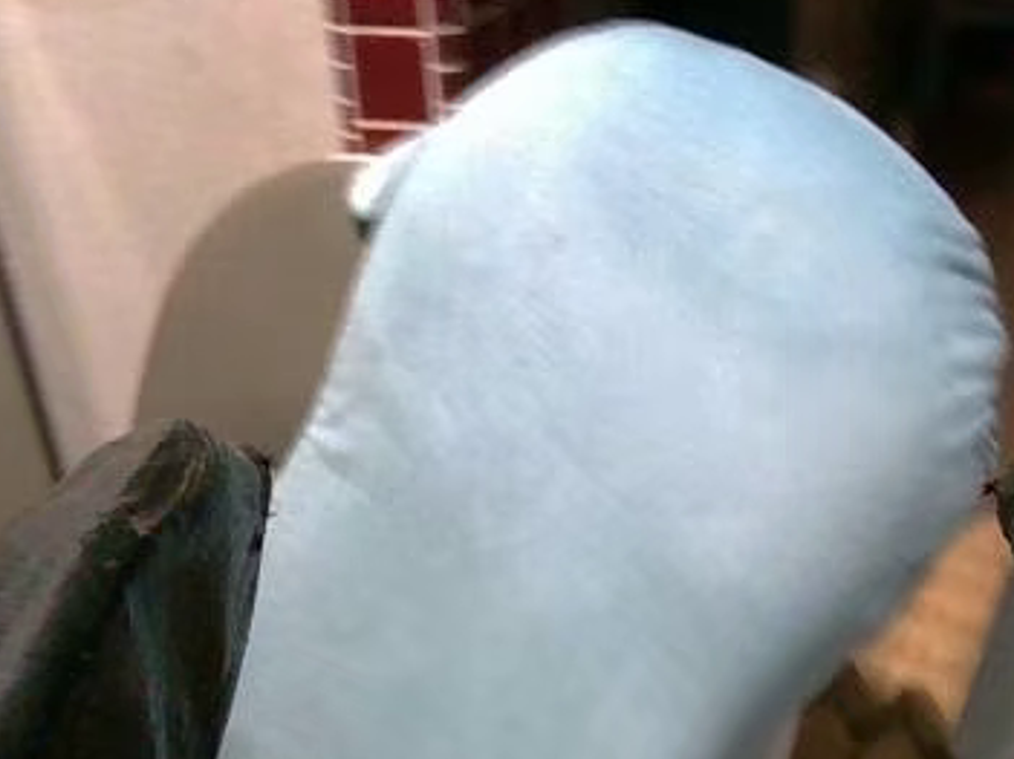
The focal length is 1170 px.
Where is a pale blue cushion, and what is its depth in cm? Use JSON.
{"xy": [628, 503], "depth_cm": 48.7}
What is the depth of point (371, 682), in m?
0.554
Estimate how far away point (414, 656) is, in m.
0.539
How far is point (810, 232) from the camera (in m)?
0.479
